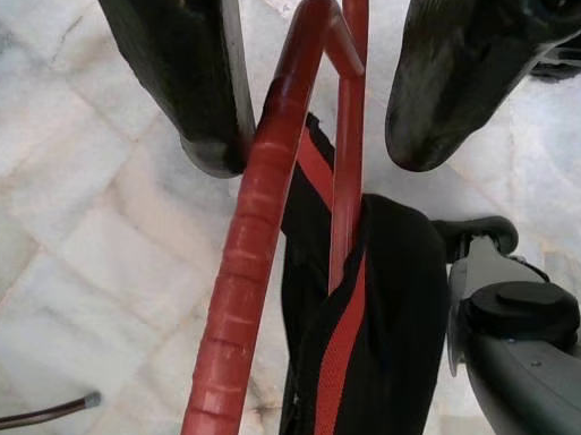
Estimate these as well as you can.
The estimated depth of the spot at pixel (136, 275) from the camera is 78.7 cm.
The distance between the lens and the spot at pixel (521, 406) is 25.7 cm.
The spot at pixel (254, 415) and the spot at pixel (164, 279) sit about 29.0 cm from each other.
